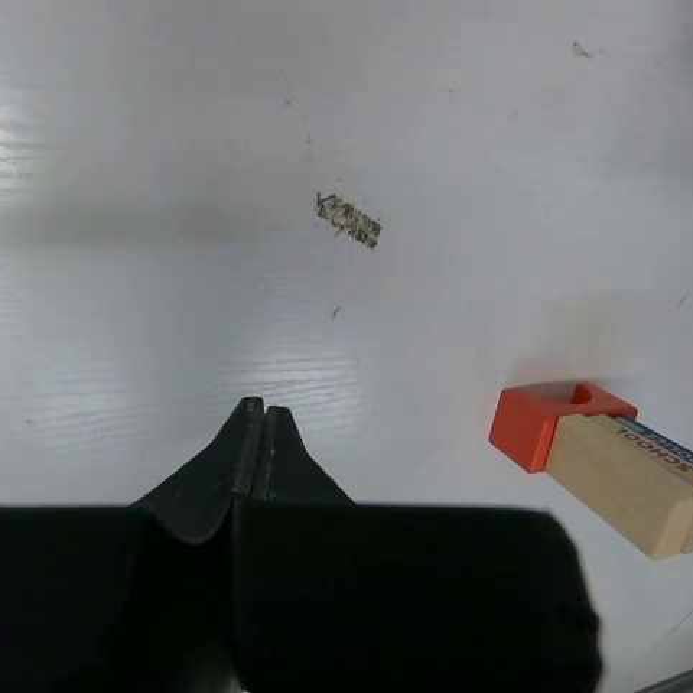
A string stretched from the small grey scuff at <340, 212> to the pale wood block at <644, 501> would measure 6.3 in.
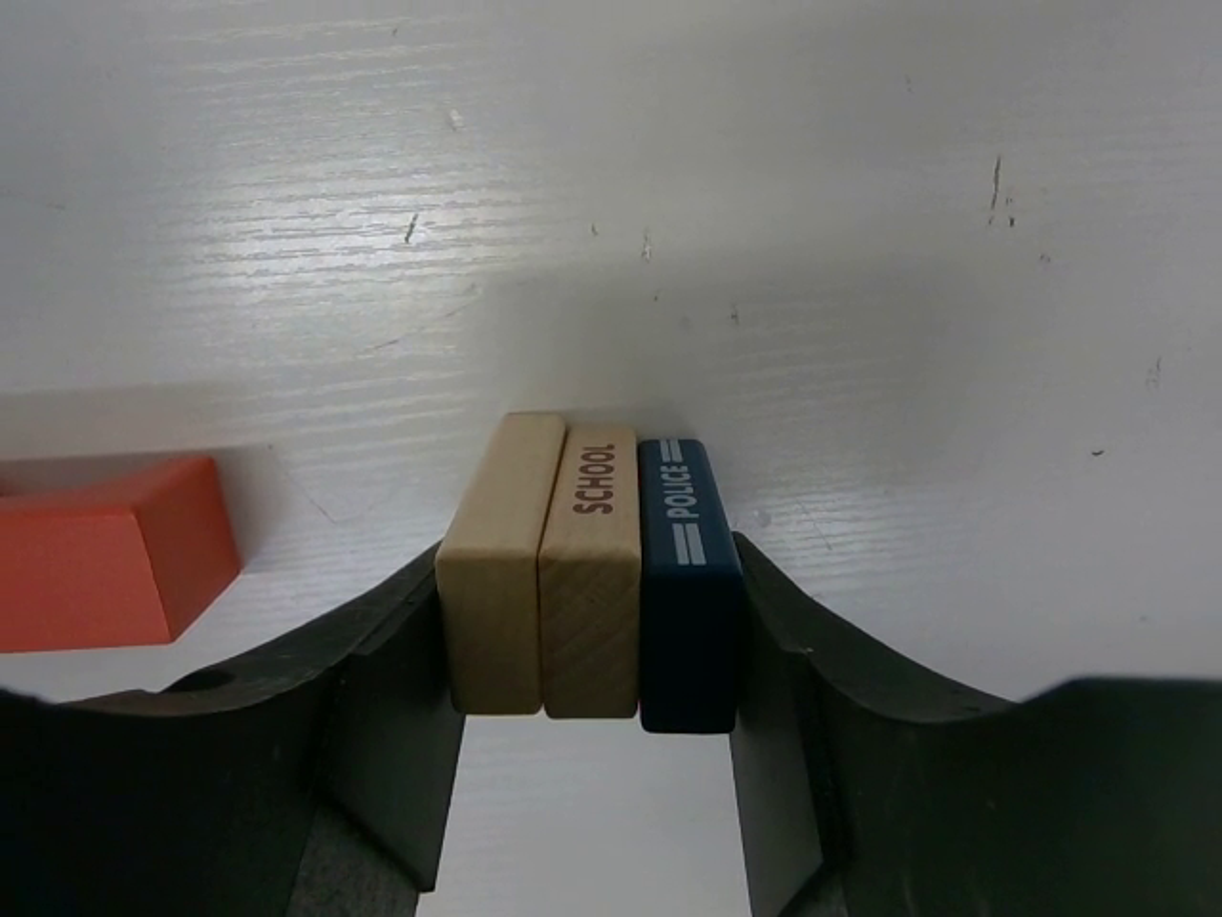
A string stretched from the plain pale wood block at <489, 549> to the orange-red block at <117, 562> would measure 3.2 in.
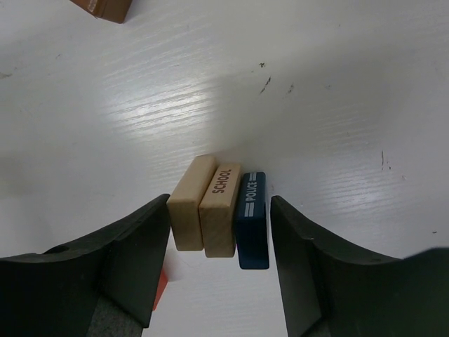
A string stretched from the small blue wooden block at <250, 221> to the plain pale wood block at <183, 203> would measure 1.3 in.
